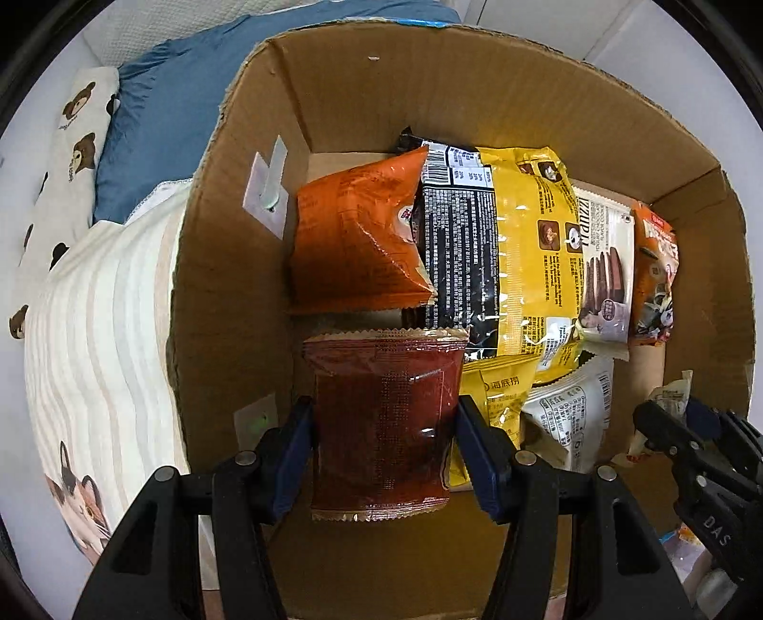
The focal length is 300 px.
- If a tool must reach the plain orange snack packet at 356,257 from the side not facing the yellow packet at 536,203, is that right or left, from the camera's view?
- left
- With pixel columns counted from the left edge, is the centre column minus the yellow packet at 536,203's column negative or positive?
- negative
